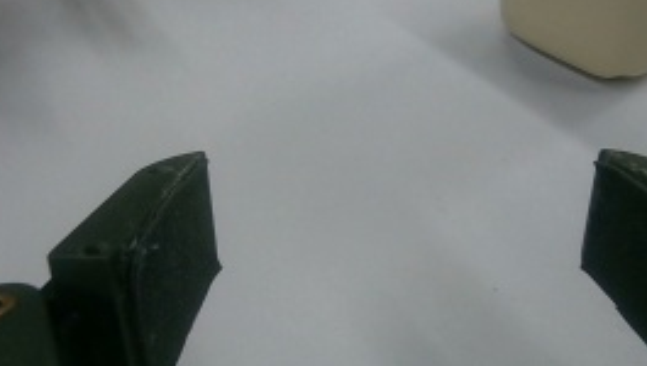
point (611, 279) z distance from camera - 9.0 cm
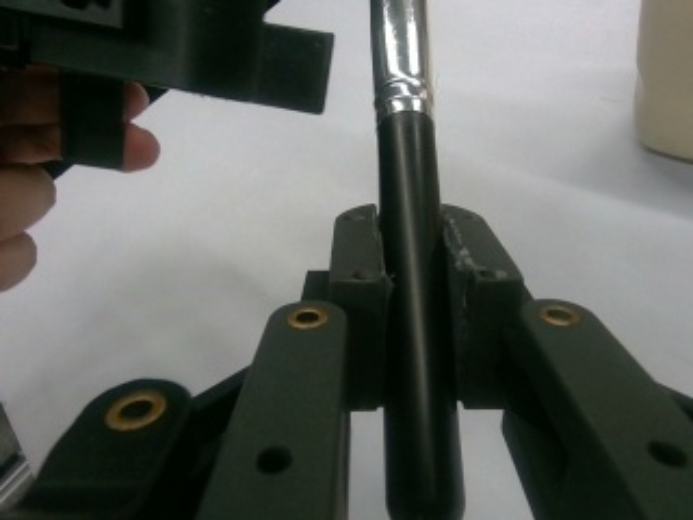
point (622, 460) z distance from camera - 4.5 cm
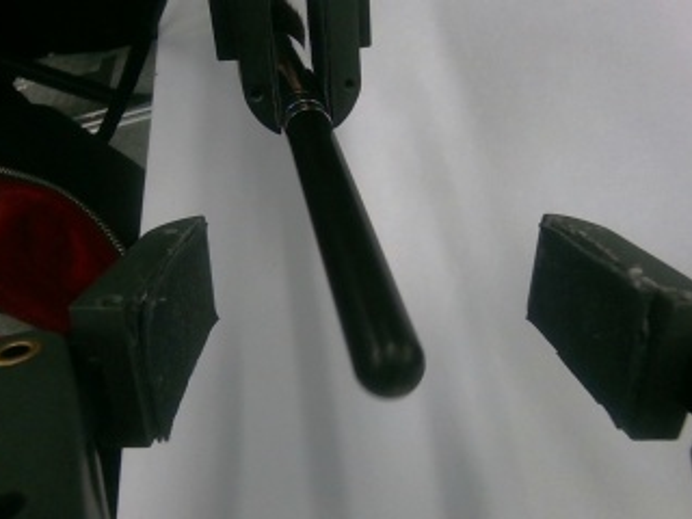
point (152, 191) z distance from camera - 24.4 cm
